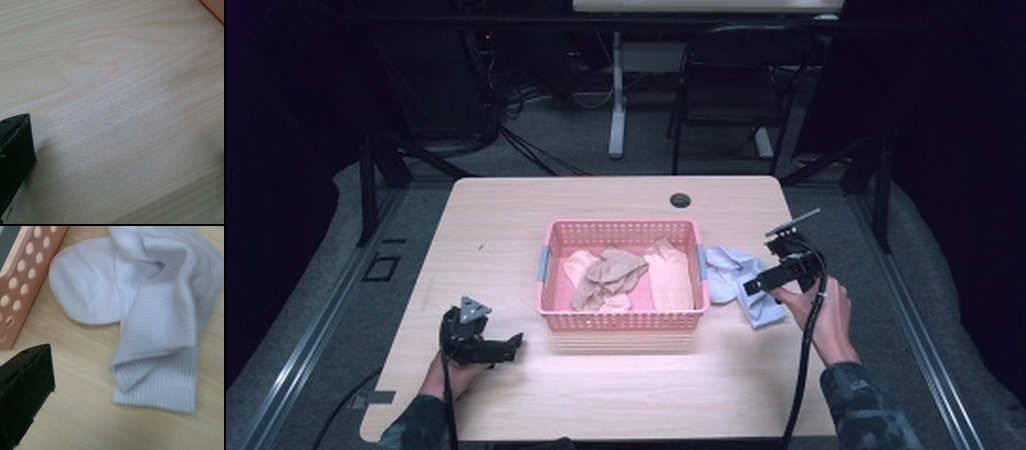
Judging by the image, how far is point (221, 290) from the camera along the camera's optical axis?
17.3 centimetres

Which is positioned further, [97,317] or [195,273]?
[97,317]

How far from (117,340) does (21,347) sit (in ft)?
0.297

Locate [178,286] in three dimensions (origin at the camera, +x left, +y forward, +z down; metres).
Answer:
(-0.051, 0.151, -0.039)

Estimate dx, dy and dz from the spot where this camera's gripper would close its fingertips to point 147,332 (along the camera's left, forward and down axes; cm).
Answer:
(-0.9, 5.4, -1.1)

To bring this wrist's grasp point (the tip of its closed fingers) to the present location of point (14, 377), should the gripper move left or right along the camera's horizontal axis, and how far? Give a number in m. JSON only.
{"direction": "left", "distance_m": 0.050}

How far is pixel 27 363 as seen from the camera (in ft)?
0.244

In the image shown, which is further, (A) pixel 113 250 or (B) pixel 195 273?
(A) pixel 113 250

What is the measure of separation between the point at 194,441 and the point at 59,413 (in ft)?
0.401

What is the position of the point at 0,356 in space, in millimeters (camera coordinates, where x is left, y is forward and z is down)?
(105, 202, 17)

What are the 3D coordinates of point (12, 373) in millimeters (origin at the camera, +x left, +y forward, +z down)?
(31, 67, 11)

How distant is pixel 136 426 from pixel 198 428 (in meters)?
0.053

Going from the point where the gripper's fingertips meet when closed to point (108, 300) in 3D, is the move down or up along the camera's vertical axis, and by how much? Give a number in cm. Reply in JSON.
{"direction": "up", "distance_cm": 4.0}

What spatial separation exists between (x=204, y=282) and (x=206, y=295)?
1.1 cm

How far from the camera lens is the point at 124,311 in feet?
0.588

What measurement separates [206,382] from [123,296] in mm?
105

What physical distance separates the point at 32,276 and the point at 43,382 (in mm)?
127

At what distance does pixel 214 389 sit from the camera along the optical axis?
168 millimetres

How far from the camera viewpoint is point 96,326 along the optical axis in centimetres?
19.0

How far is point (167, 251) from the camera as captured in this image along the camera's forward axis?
0.511 ft

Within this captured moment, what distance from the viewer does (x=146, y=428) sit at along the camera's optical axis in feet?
0.577

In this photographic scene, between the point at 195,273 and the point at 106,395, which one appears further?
the point at 106,395

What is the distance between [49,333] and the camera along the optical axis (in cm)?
19.6

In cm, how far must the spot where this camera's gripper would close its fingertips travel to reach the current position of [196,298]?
8.2

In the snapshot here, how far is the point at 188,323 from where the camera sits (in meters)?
0.145
